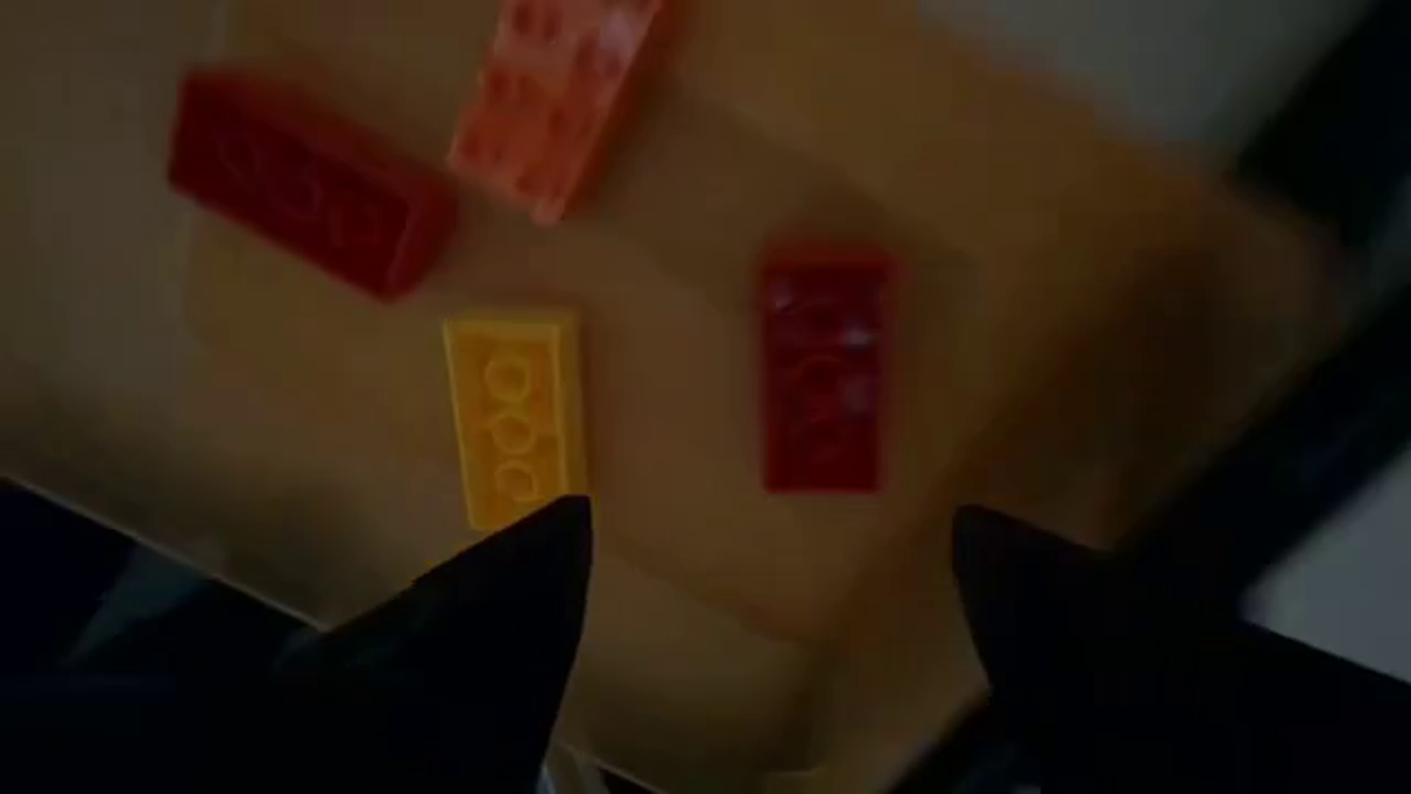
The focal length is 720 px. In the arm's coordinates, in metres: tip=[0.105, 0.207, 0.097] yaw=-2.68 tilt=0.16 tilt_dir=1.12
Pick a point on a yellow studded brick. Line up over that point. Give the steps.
Yellow studded brick: at (514, 415)
Going straight down, the gripper lands at: (797, 337)
Offset right in the image ≈ -0.077 m
Offset up in the image ≈ -0.027 m
Image right, in the arm's axes = (cos(yaw), sin(yaw)) = (cos(-2.68), sin(-2.68)) = (-0.895, -0.445)
Image up, in the arm's axes = (-sin(yaw), cos(yaw)) = (0.445, -0.895)
Move = offset right × image right + offset up × image up = -0.077 × (-0.895, -0.445) + (-0.027) × (0.445, -0.895) = (0.057, 0.058) m
Target = tip + move = (0.105, 0.207) + (0.057, 0.058) = (0.162, 0.265) m
Distance to move = √(0.057² + 0.058²) = 0.081 m
Lined up to begin with (within 0.02 m)? 0.081 ≥ 0.02, so no
